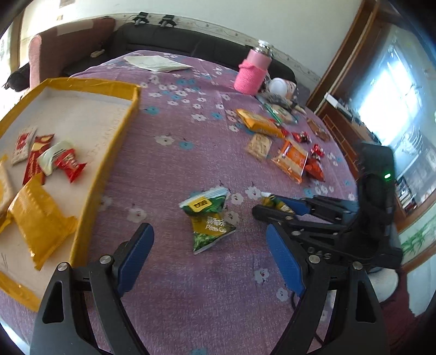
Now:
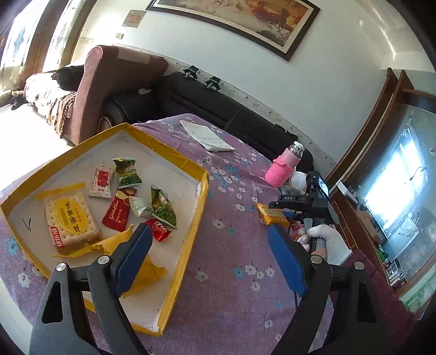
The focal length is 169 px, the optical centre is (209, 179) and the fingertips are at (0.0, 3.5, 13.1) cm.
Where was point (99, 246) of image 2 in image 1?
[9, 214]
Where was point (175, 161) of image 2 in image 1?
[103, 90]
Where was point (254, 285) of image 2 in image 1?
[229, 215]
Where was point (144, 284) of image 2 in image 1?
[55, 243]
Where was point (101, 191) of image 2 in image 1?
[19, 153]
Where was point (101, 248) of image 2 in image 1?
[12, 213]
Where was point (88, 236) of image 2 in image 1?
[4, 206]
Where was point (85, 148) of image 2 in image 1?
[9, 122]
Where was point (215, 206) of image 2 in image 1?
[162, 121]
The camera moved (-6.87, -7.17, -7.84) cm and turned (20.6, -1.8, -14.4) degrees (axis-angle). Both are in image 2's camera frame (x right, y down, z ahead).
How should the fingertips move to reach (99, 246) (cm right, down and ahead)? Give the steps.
In image 1: (9, 214)
Lens distortion: too large to triangulate
Estimated depth ≈ 14.8 cm
Right of the camera ≈ -12.5 cm
Down from the camera ≈ 7.6 cm
Offset = (right, down, depth) - fingertips = (-12.5, 7.6, 14.8) - (0.0, 3.5, 13.1) = (-12.5, 4.1, 1.7) cm
Between the fingers? no
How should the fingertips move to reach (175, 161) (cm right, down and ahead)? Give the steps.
In image 1: (103, 90)
Lens distortion: too large to triangulate
Estimated depth ≈ 35.8 cm
Right of the camera = (x - centre x) * depth / focal length = (175 - 209) * 35.8 / 169 = -7.2 cm
Down from the camera = (y - centre y) * depth / focal length = (161 - 179) * 35.8 / 169 = -3.8 cm
Offset = (right, down, depth) - fingertips = (-7.2, -3.8, 35.8) - (0.0, 3.5, 13.1) = (-7.2, -7.3, 22.7) cm
Between the fingers? no
